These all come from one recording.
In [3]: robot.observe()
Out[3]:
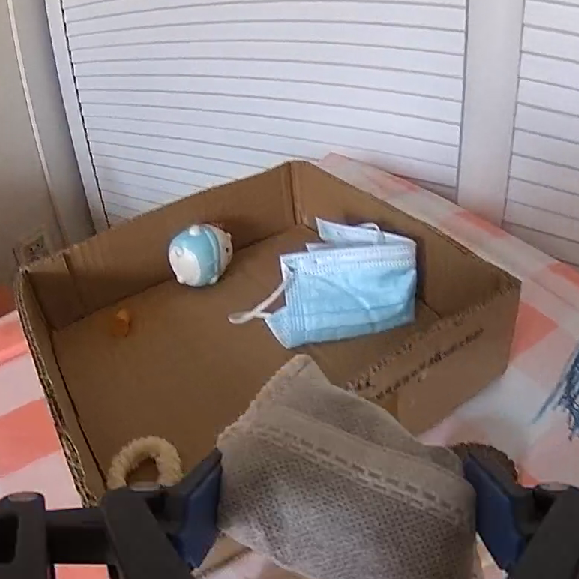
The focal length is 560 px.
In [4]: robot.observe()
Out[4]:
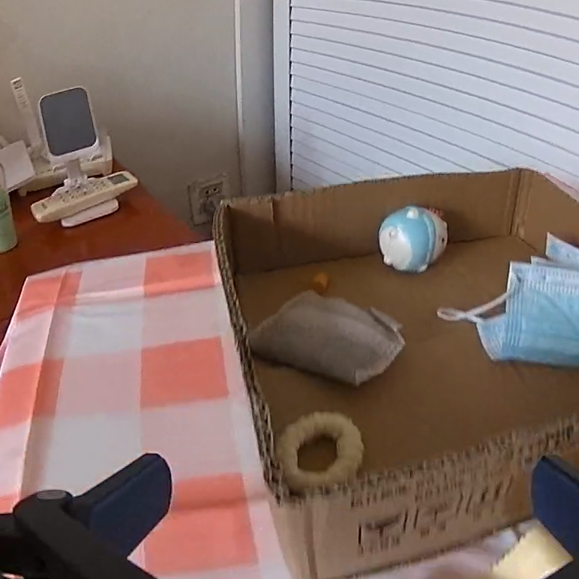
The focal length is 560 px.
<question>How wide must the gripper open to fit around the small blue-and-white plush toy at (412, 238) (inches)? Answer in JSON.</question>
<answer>{"estimate_in": 1.9}</answer>
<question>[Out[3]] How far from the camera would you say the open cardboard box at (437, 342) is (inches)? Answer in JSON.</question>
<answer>{"estimate_in": 10.9}</answer>
